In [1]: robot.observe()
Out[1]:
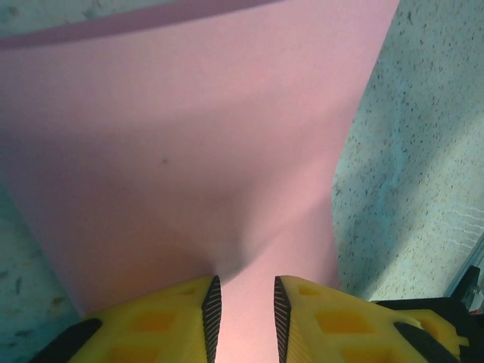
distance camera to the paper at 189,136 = 7 centimetres.
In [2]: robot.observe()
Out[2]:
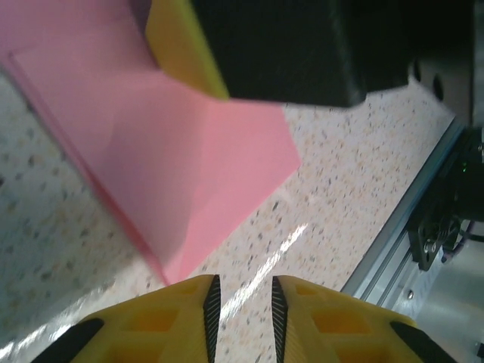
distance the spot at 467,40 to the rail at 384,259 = 24 centimetres.
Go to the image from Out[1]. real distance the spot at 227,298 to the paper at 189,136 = 6 centimetres.
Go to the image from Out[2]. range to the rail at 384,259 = 25 centimetres.
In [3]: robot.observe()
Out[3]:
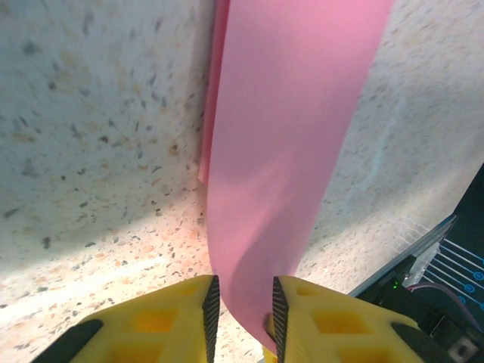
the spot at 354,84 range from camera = 15 centimetres.
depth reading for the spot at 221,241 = 13 centimetres.
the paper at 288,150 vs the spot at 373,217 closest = The paper at 288,150.
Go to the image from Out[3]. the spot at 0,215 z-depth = 8 centimetres.
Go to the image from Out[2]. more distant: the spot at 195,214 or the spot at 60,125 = The spot at 195,214.
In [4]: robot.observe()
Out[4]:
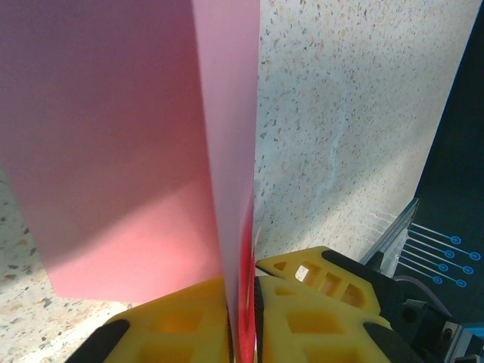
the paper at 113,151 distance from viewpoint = 9 centimetres.
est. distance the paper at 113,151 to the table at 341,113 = 16 centimetres.
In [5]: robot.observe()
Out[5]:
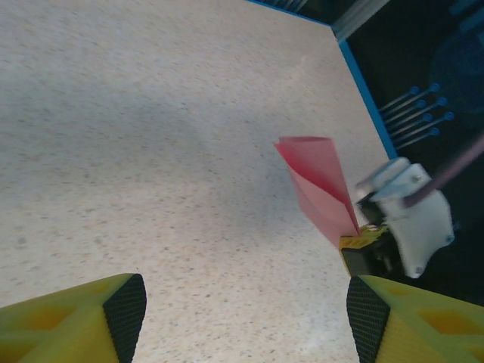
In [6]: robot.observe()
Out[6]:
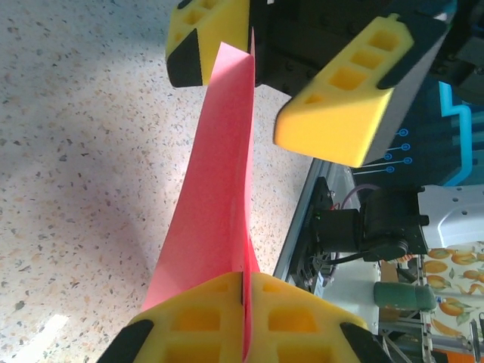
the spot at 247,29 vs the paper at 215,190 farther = The spot at 247,29.
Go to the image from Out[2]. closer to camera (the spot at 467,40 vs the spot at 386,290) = The spot at 467,40.
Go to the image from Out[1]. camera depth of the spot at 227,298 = 10 centimetres.
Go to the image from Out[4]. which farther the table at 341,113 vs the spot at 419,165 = The spot at 419,165.
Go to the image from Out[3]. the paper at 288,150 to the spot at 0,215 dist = 11 centimetres.
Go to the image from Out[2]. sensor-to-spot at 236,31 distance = 7 centimetres.
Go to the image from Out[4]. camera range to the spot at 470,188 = 56 centimetres.
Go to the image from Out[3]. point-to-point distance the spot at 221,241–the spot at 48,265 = 7 centimetres.
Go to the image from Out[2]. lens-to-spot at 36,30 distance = 8 centimetres.
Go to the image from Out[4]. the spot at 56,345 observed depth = 10 centimetres.
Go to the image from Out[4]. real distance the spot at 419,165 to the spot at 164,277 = 51 centimetres.
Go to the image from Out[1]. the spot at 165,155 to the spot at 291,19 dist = 6 centimetres.
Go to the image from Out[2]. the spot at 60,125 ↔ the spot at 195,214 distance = 6 centimetres.
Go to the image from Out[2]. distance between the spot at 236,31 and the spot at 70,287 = 9 centimetres.
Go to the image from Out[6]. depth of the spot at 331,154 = 11 centimetres.
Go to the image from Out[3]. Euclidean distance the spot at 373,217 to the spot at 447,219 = 42 centimetres.
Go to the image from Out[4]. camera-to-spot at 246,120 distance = 13 centimetres.
